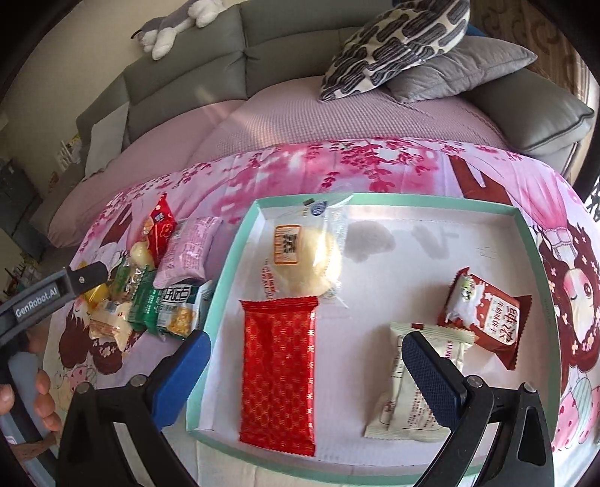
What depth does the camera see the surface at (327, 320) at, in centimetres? approximately 18.0 cm
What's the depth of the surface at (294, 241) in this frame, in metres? approximately 0.166 m
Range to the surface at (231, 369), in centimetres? approximately 17.3 cm
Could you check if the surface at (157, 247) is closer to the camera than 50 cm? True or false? true
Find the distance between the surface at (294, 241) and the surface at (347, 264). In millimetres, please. approximately 61 mm
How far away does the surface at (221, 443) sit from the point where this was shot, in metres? approximately 0.125 m
